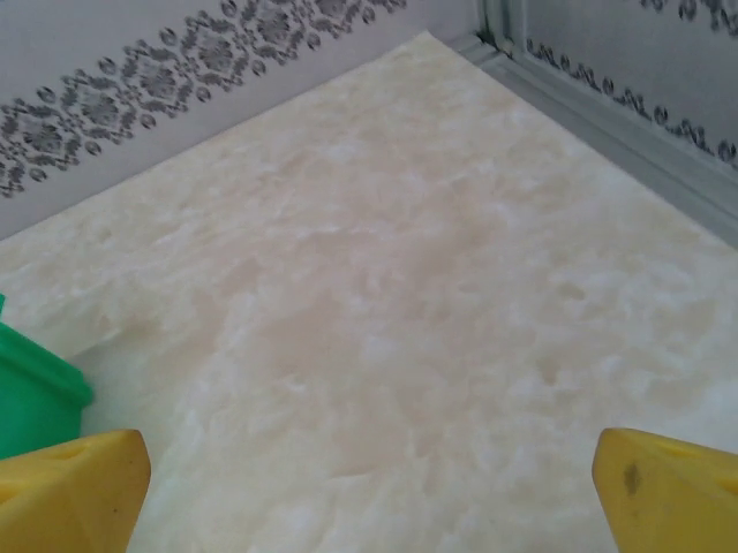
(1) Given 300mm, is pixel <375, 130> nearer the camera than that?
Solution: No
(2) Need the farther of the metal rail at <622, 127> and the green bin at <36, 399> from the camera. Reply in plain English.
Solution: The metal rail.
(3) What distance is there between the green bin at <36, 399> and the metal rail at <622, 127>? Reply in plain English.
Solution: Estimated: 423mm.
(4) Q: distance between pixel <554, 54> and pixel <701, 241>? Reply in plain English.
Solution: Around 274mm.
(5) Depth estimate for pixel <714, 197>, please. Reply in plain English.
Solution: Looks like 263mm.
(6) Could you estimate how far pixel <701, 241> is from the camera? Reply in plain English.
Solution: Roughly 237mm.
